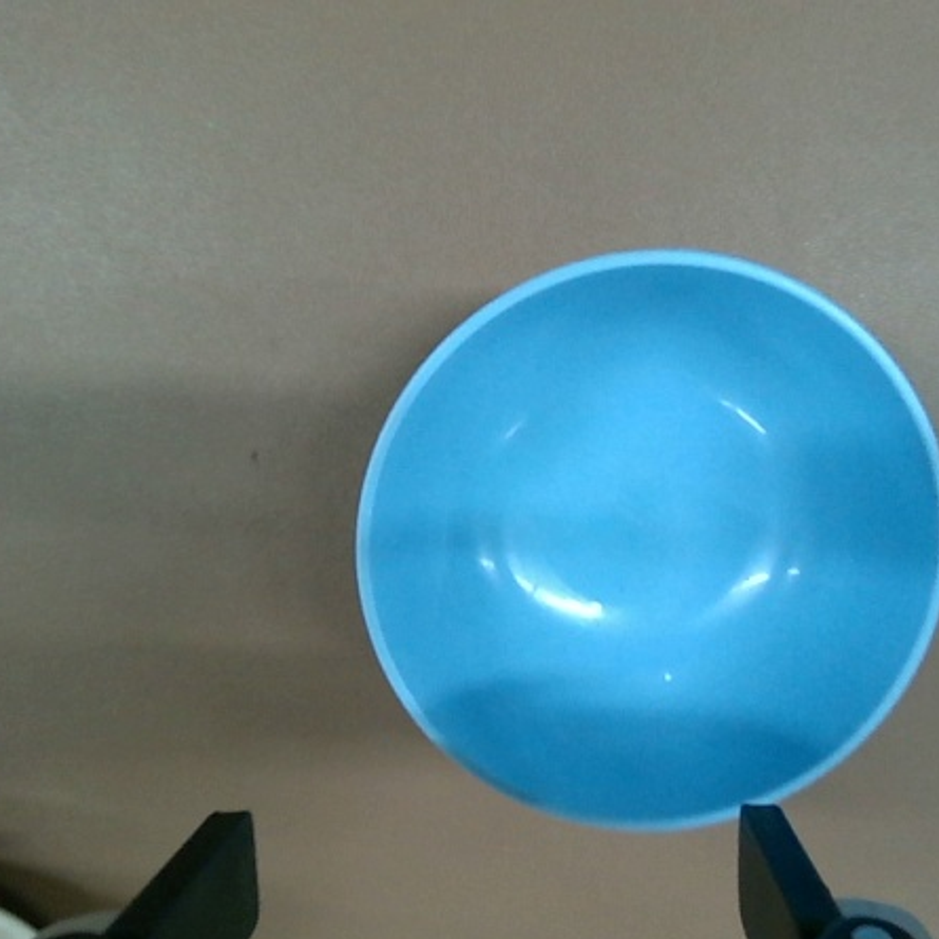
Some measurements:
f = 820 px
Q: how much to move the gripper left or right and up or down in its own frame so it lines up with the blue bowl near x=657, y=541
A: Right by 0.040 meters, up by 0.048 meters.
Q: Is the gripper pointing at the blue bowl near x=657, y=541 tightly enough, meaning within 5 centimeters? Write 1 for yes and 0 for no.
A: 0
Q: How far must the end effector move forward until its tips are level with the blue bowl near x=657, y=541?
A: Approximately 0.076 meters.
